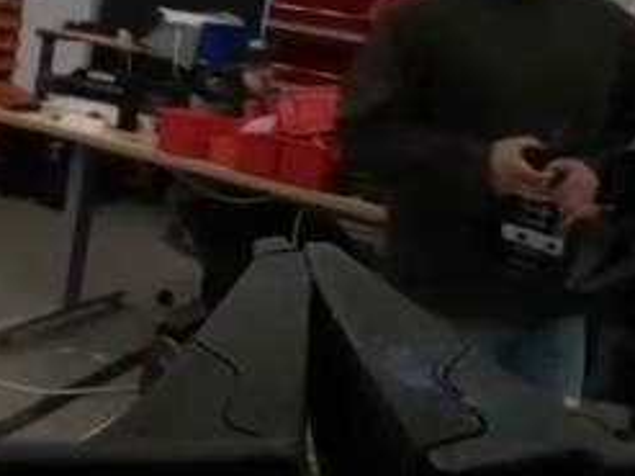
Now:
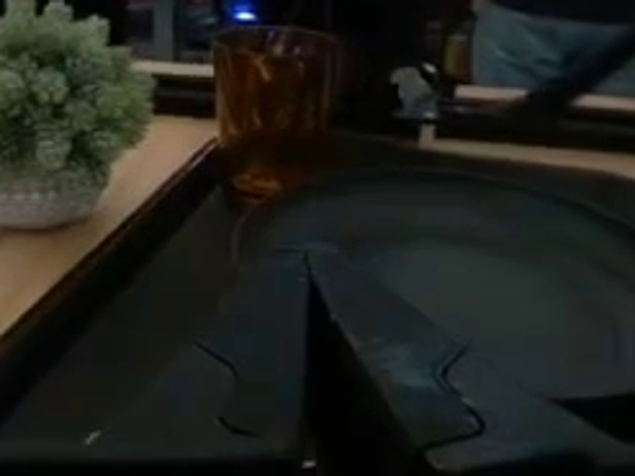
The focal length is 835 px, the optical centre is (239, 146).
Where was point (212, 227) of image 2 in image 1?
out of view
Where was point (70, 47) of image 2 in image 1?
hidden
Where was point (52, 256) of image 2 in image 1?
out of view
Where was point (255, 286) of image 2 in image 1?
on the gripper
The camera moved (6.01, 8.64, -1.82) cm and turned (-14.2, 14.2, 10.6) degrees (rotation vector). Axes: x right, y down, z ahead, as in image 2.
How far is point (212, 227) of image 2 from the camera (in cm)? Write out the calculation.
Same point in image 1: out of view, so can't triangulate
Estimated depth ≈ 54.1 cm
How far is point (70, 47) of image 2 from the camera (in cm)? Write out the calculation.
Same point in image 1: hidden, so can't triangulate
Estimated depth ≈ 50.1 cm
